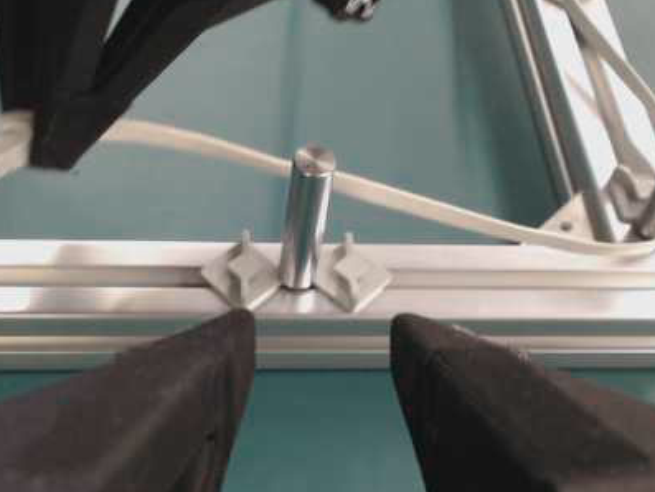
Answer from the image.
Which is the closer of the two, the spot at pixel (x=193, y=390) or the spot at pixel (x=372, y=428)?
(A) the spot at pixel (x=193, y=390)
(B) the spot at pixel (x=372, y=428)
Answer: (A) the spot at pixel (x=193, y=390)
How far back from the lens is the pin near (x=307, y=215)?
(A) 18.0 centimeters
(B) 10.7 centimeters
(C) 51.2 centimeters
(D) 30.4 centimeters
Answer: (D) 30.4 centimeters
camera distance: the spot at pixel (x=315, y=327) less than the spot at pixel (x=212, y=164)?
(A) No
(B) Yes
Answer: (B) Yes
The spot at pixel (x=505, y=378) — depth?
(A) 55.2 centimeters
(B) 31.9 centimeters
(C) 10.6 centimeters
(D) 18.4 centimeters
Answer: (C) 10.6 centimeters
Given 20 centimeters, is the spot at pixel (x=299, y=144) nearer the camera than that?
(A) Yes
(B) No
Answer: (B) No
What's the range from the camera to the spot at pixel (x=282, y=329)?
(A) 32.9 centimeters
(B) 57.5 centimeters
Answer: (A) 32.9 centimeters
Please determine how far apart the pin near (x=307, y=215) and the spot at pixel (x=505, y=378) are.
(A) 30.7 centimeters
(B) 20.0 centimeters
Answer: (B) 20.0 centimeters
